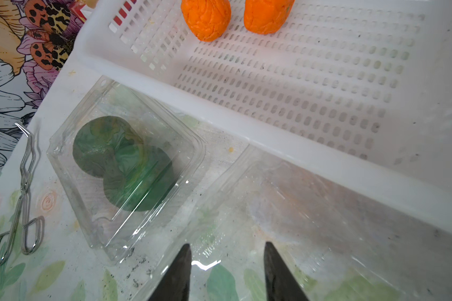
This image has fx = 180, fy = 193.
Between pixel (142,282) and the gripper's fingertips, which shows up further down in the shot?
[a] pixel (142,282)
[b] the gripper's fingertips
a

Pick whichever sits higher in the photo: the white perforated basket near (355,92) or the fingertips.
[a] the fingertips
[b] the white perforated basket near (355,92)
b

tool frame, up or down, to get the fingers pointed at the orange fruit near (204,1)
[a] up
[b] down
a

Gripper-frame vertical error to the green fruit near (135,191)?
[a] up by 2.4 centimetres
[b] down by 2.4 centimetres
b

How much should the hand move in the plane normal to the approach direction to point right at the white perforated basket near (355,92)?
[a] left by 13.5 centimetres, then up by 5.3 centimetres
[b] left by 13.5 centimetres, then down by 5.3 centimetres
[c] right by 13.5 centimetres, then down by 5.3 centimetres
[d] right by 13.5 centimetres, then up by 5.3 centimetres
d

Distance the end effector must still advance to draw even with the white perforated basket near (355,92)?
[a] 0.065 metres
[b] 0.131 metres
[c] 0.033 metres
b

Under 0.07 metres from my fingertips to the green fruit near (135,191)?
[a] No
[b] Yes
a

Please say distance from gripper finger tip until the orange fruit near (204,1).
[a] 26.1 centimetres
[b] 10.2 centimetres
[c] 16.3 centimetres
a

